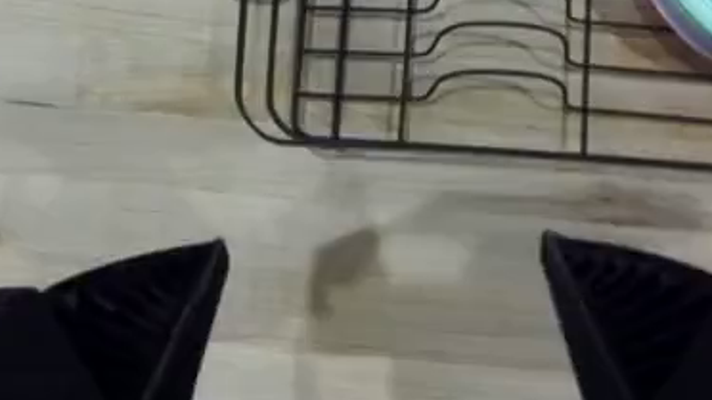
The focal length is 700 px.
camera range to the rack at (x=577, y=31)	43.5 centimetres.
measured depth of pixel (x=2, y=136)	44.2 centimetres.
depth reading for pixel (x=498, y=291)	42.2 centimetres.
depth reading for pixel (x=561, y=209)	42.5 centimetres.
camera range to pixel (x=425, y=343)	42.1 centimetres.
